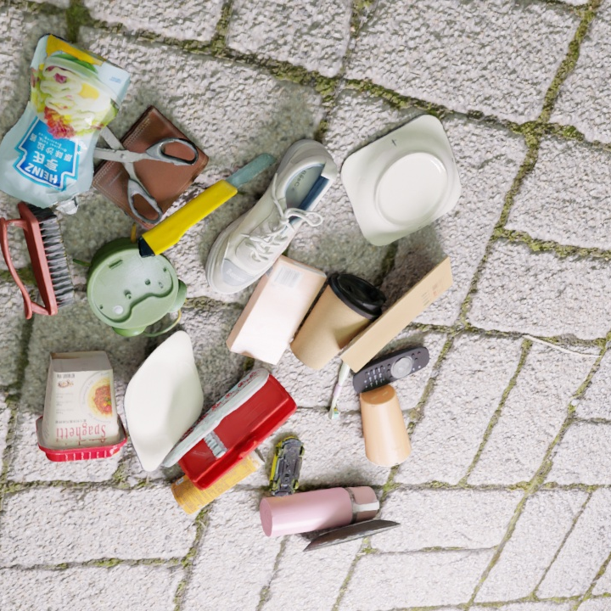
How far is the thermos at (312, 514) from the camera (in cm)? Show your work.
Edges: (260, 518), (378, 501)
Actual span parallel to the image plane ≈ 20.3 cm
Span in the image = sqrt((378 - 260)^2 + (518 - 501)^2) = 119 px
Focal length ≈ 780 px
Depth = focal length * actual span / span in the image = 780 * 20.3 / 119 = 133.1 cm
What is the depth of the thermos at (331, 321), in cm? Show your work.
Edges: (363, 279), (312, 368)
Actual span parallel to the image plane ≈ 15.0 cm
Span in the image = sqrt((363 - 312)^2 + (368 - 279)^2) = 103 px
Depth = focal length * actual span / span in the image = 780 * 15.0 / 103 = 113.6 cm
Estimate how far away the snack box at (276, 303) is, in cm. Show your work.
Edges: (302, 263), (248, 357)
Actual span parallel to the image plane ≈ 15.6 cm
Span in the image = sqrt((302 - 248)^2 + (357 - 263)^2) = 108 px
Depth = focal length * actual span / span in the image = 780 * 15.6 / 108 = 112.7 cm
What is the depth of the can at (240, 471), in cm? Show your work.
Edges: (179, 506), (256, 451)
Actual span parallel to the image plane ≈ 15.0 cm
Span in the image = sqrt((256 - 179)^2 + (506 - 451)^2) = 95 px
Depth = focal length * actual span / span in the image = 780 * 15.0 / 95 = 123.2 cm
